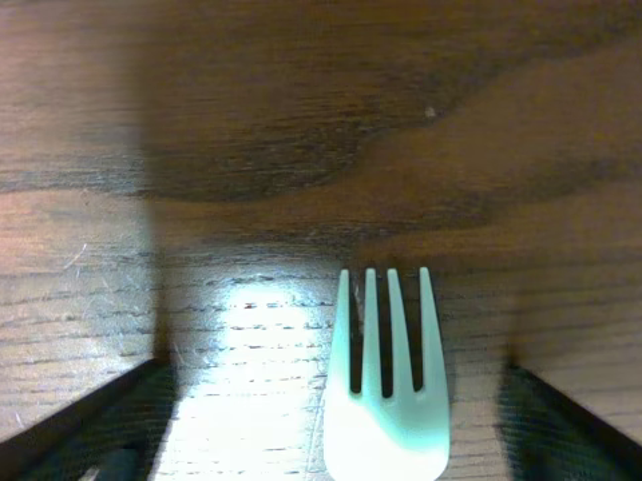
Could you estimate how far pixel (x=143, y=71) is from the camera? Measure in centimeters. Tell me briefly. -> From the lens, pixel (x=143, y=71) is about 7.3 cm away.
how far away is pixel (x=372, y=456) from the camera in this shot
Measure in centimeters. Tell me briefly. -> The depth of pixel (x=372, y=456) is 8.7 cm.
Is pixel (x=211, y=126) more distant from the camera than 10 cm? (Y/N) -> N
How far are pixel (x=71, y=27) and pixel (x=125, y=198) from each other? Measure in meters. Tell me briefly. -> Measured in 3D, the distance from pixel (x=71, y=27) to pixel (x=125, y=198) is 0.029 m.
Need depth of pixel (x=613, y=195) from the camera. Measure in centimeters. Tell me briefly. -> Pixel (x=613, y=195) sits 7.7 cm from the camera.
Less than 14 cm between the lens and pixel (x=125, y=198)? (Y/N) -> Y
